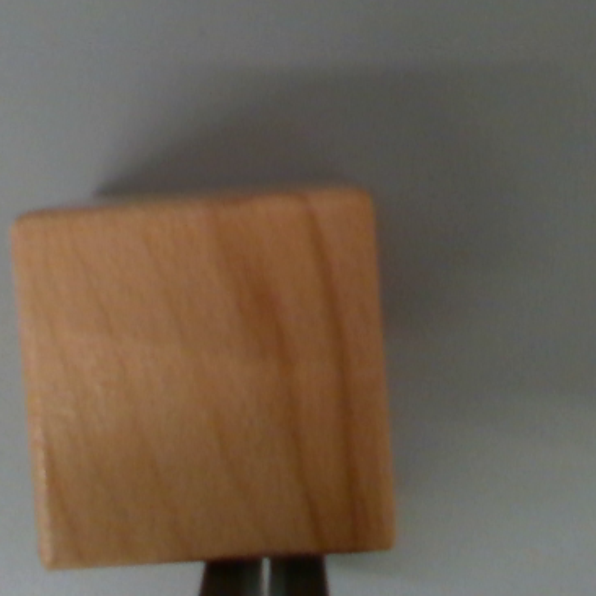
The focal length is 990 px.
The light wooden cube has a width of 4.2 centimeters.
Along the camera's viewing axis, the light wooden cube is 11.7 centimeters out.
